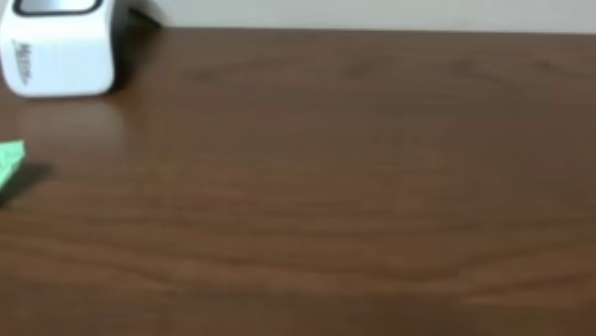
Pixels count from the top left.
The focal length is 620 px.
Query: Please tell me whether the spot at (x=321, y=100) or the spot at (x=304, y=182) is farther from the camera.
Result: The spot at (x=321, y=100) is further.
